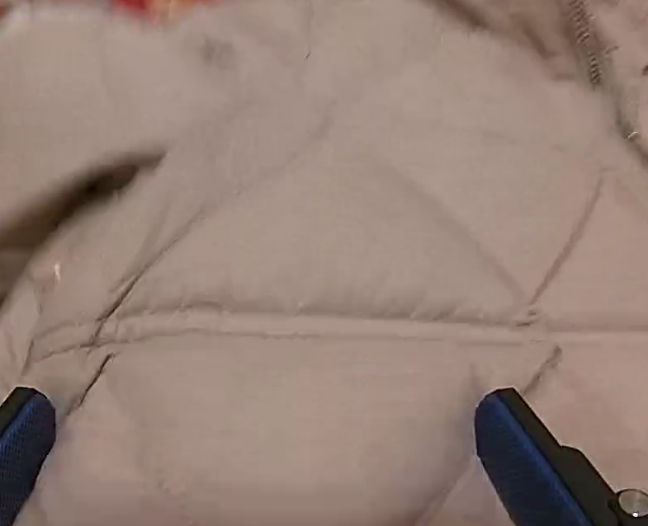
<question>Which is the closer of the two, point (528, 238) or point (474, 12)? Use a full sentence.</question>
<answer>In the comparison between point (528, 238) and point (474, 12), the closer to the camera is point (528, 238).</answer>
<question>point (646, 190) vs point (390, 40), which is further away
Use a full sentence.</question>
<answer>Depth comparison of point (646, 190) and point (390, 40): the farther is point (390, 40).</answer>
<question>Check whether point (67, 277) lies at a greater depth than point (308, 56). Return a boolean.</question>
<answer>False</answer>
